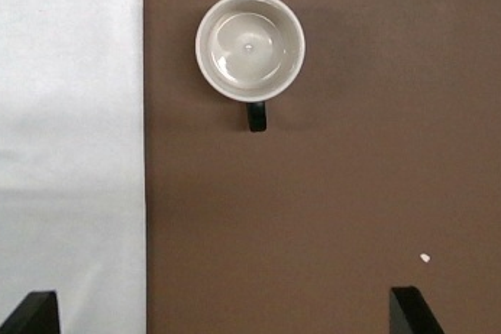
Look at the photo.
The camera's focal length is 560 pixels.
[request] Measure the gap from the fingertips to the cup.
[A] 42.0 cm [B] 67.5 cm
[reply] [A] 42.0 cm
